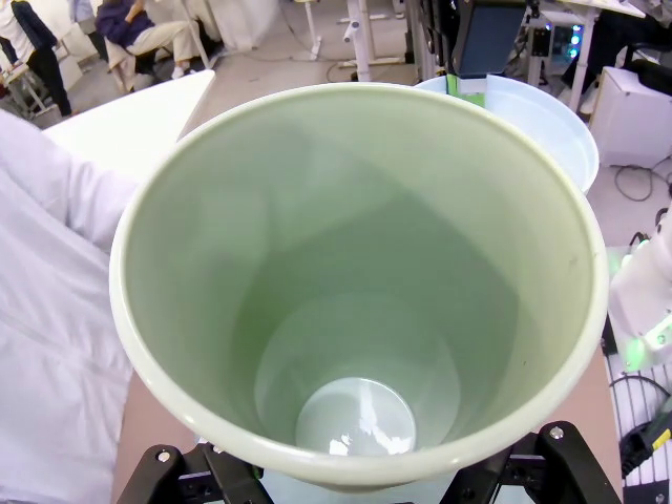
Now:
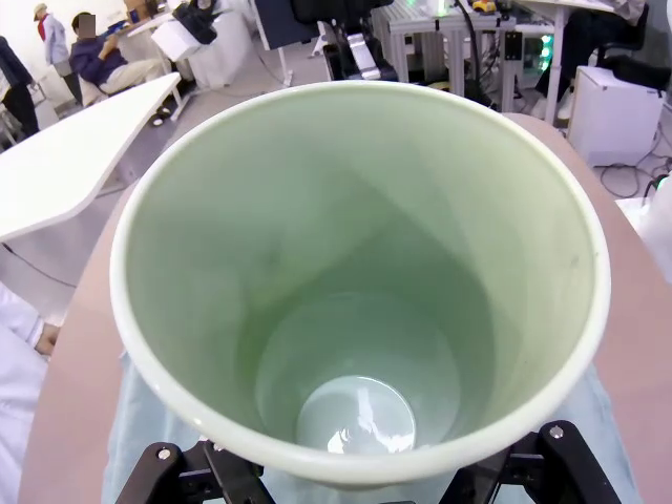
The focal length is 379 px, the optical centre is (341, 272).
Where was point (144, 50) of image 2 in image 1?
[171, 12]
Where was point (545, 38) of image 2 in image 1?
[576, 27]
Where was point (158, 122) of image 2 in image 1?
hidden
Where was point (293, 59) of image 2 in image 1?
[322, 23]
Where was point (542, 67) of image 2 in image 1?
[571, 55]
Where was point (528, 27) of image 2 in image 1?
[558, 16]
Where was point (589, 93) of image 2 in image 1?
[612, 96]
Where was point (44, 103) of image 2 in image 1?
[68, 58]
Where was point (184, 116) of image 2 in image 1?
hidden
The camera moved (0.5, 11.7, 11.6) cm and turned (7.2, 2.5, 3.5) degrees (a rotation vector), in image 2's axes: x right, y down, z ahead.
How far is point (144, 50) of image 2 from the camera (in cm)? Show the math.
In image 1: (171, 12)
Lens distortion: too large to triangulate
Depth by eye ≈ 297.3 cm
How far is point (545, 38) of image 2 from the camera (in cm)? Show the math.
In image 1: (576, 27)
Lens distortion: too large to triangulate
Depth by eye ≈ 217.4 cm
